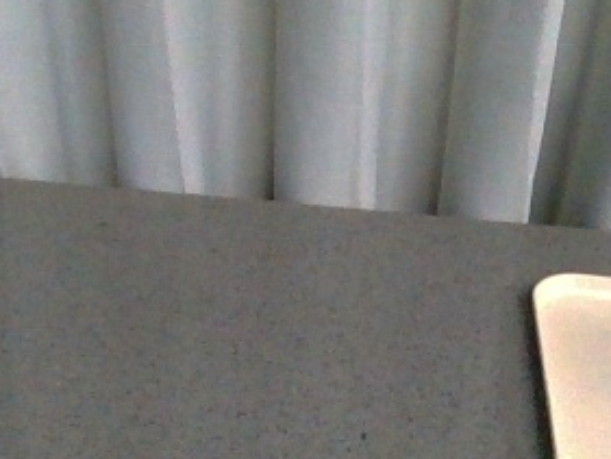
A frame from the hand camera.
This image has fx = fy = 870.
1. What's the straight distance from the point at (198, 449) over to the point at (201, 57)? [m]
0.332
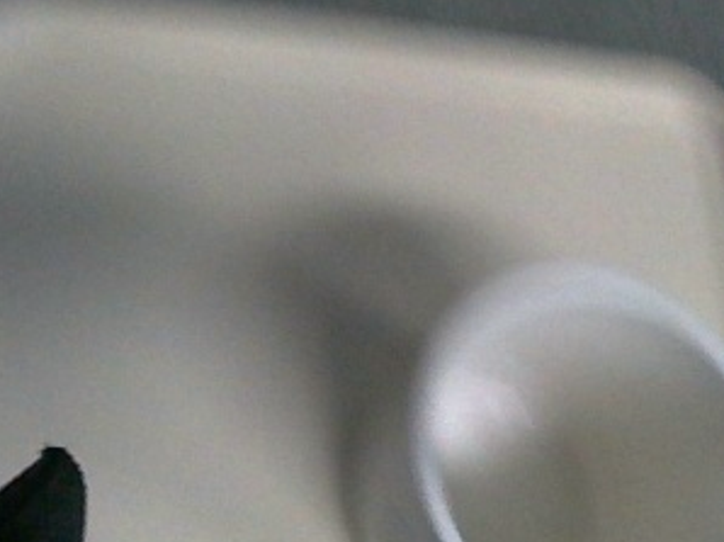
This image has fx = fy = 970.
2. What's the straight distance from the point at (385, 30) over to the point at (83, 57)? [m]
0.105
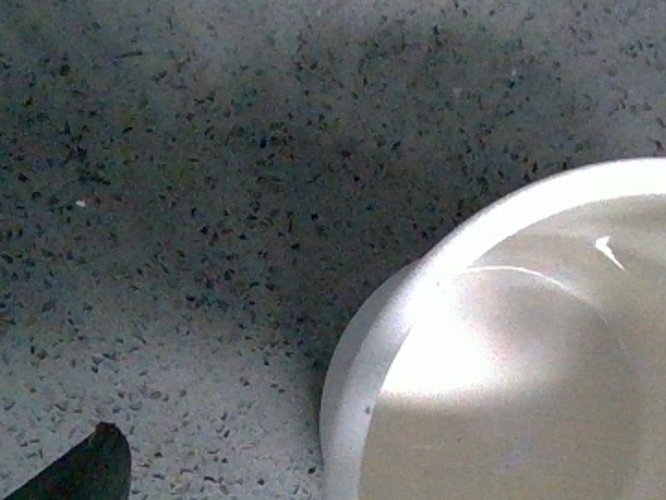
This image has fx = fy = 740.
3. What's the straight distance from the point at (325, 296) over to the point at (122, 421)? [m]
0.055
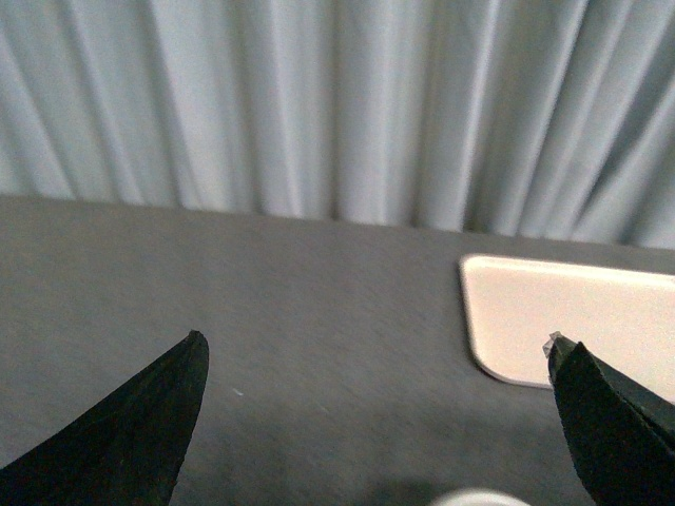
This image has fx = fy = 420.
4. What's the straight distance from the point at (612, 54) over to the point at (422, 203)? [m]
0.308
